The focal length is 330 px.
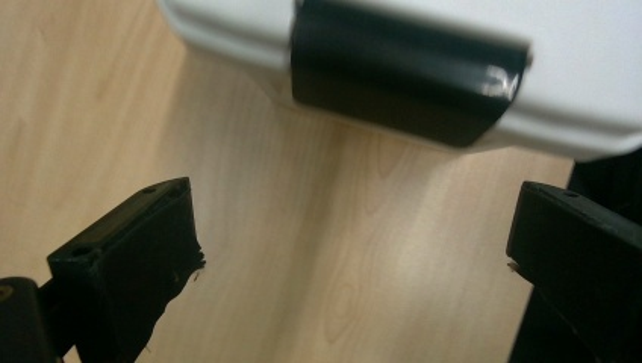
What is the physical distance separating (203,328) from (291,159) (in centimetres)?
14.3

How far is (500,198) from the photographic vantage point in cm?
23.5

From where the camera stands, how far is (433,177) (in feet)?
0.780

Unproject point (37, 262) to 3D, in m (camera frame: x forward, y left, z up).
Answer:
(0.253, 0.220, -0.063)

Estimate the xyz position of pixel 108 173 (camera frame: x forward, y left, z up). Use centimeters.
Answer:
(25.2, 16.4, 0.7)

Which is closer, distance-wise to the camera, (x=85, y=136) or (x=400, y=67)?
(x=400, y=67)

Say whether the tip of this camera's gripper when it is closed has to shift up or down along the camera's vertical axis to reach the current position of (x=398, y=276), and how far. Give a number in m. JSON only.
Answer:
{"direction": "down", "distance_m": 0.061}

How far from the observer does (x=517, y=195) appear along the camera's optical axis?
23.4 cm

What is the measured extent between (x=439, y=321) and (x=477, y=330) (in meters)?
0.027

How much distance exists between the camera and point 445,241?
23.6 cm

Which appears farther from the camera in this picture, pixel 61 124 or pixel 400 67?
pixel 61 124

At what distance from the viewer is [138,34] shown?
253mm

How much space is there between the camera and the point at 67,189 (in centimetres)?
25.3

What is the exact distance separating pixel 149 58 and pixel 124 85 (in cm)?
2.8

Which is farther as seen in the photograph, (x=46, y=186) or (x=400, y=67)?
(x=46, y=186)

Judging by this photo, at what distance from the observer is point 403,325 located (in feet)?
0.773

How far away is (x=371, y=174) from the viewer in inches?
9.46

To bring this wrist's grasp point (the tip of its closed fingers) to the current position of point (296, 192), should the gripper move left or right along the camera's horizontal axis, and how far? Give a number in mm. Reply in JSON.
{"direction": "left", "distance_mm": 28}

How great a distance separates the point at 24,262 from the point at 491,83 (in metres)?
0.334

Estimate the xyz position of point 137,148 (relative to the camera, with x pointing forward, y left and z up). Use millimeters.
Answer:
(251, 141, 25)

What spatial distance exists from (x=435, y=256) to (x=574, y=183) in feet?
0.369

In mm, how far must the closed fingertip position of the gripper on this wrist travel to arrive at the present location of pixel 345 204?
128

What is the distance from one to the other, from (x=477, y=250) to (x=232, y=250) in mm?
179

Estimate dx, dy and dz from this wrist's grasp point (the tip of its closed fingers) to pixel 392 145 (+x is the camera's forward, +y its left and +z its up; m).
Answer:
(0.126, -0.043, 0.034)

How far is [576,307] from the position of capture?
0.241 ft
